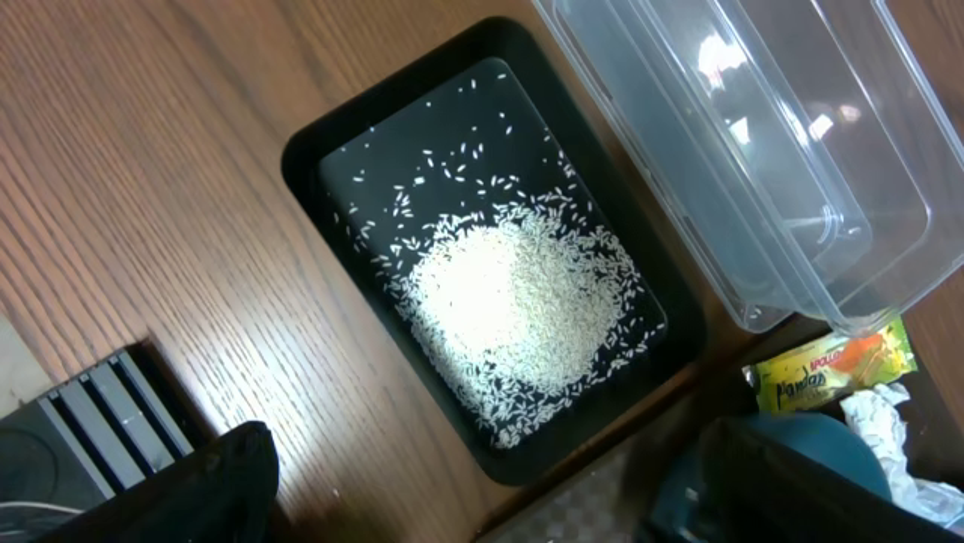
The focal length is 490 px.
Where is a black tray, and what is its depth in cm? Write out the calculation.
Pixel: (377, 136)
Endpoints: (389, 77), (609, 425)
Size in pixels = √((609 - 389)² + (425 - 77)²) = 412 px
Real size ≈ 29.1 cm
Depth = focal length × real size / size in pixels = 490 × 29.1 / 412 = 34.6 cm
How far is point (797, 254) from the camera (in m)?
0.280
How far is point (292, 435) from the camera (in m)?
0.336
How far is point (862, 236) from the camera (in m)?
0.374
